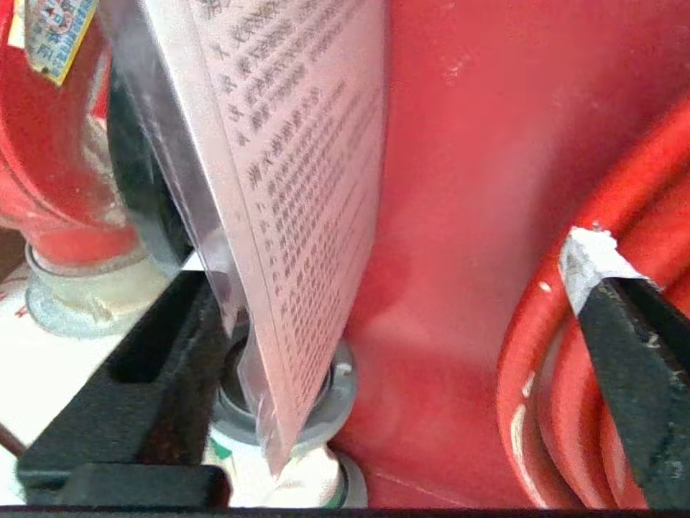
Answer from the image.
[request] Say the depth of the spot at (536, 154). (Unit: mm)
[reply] 196 millimeters
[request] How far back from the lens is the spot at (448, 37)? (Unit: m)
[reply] 0.179 meters
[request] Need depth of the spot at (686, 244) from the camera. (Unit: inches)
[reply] 5.3 inches
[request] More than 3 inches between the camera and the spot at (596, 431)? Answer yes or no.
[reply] yes
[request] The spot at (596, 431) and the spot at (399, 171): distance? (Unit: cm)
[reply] 14.5 centimeters
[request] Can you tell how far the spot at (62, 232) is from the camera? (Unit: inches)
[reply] 7.5 inches
